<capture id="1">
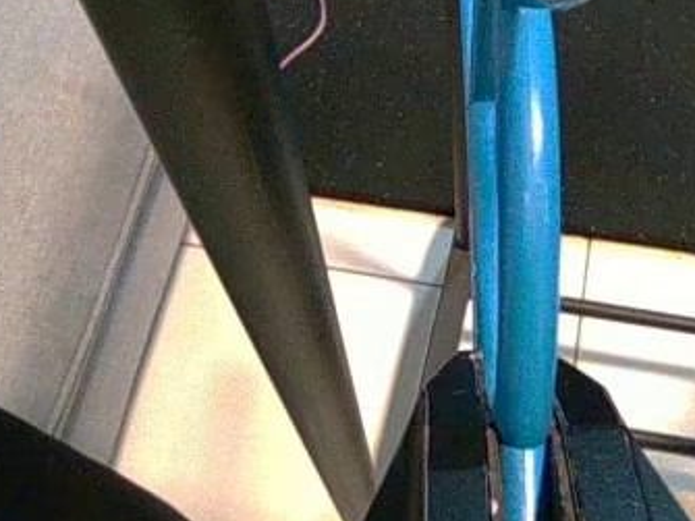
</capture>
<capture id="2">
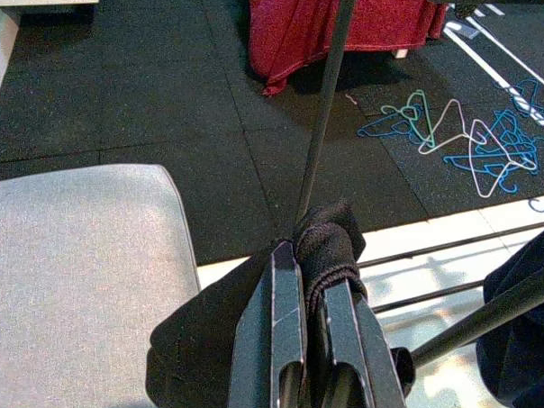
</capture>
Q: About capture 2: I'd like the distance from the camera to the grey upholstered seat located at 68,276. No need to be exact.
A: 49 cm
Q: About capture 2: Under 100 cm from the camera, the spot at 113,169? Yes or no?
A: yes
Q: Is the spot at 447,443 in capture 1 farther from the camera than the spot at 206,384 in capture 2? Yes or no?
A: no
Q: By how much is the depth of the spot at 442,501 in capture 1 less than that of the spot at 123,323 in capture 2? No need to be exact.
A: 38 cm
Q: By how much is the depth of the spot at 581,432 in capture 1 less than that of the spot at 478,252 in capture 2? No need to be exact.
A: 95 cm
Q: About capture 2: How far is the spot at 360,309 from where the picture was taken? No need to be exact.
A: 8 cm
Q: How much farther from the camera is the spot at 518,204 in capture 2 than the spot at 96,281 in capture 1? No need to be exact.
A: 60 cm
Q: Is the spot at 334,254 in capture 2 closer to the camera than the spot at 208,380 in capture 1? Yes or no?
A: yes
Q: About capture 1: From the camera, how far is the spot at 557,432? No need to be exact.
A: 8 cm
